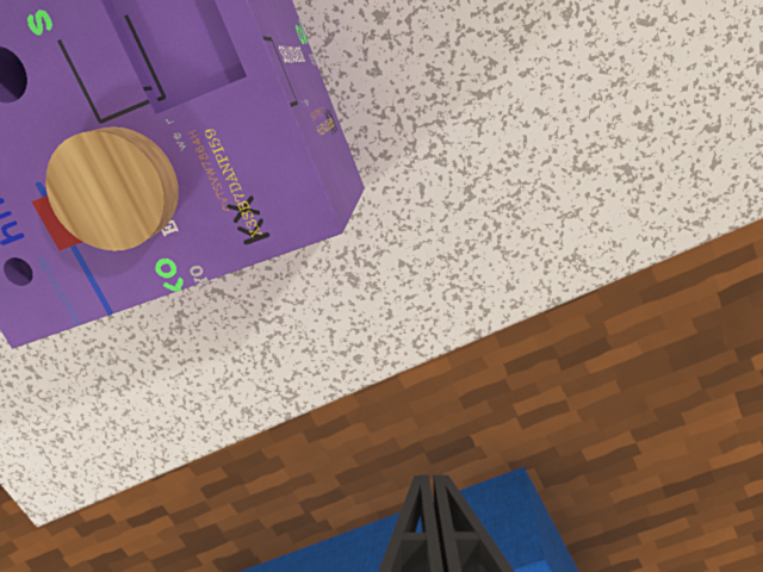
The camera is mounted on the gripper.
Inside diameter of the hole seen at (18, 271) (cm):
1.1 centimeters
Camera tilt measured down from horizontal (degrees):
69 deg
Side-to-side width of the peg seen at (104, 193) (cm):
4.0 centimeters
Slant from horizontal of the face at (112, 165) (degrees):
0 deg
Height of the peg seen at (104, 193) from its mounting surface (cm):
1.3 centimeters
